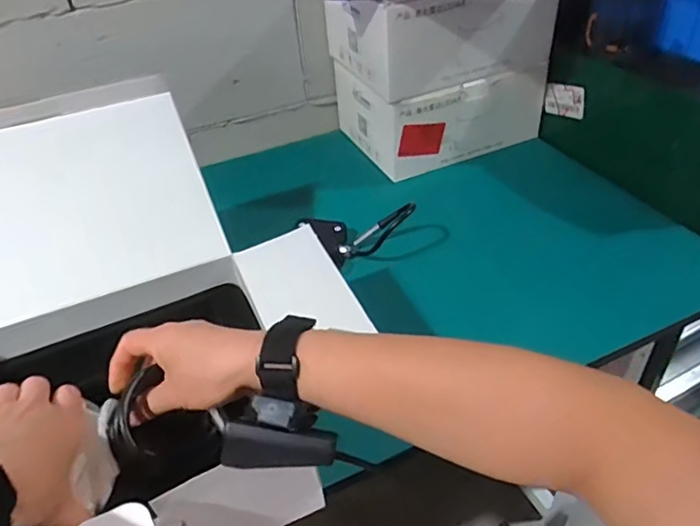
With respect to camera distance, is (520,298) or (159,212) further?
(520,298)

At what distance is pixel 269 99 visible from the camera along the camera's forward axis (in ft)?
3.03

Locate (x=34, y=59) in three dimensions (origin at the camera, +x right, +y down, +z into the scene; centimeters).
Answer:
(-42.0, -27.1, 74.7)

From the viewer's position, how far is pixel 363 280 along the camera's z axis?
69.5cm

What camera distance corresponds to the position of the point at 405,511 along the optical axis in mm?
1108

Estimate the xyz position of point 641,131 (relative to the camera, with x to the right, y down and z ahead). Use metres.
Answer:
(0.398, -0.179, 0.766)

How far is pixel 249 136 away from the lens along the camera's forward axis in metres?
0.94

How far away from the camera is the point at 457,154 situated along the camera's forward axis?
2.852 ft

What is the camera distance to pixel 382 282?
27.02 inches

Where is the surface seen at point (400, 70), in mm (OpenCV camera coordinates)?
(65, -251, 734)

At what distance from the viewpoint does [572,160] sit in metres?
0.85

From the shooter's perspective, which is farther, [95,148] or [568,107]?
[568,107]

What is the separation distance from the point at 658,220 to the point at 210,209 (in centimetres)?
58.9

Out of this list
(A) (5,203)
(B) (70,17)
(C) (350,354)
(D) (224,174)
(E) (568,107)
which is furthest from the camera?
(D) (224,174)

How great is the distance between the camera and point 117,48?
0.78 meters

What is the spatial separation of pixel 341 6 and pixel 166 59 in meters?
0.26

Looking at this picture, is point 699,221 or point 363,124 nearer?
point 699,221

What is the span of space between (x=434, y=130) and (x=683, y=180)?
13.19 inches

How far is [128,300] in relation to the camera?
1.787ft

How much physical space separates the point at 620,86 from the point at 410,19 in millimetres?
307

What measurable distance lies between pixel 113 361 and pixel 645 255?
67.5 cm

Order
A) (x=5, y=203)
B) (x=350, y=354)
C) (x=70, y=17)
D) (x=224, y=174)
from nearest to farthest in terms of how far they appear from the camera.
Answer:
(x=350, y=354)
(x=5, y=203)
(x=70, y=17)
(x=224, y=174)

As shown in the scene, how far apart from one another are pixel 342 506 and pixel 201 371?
0.91 meters
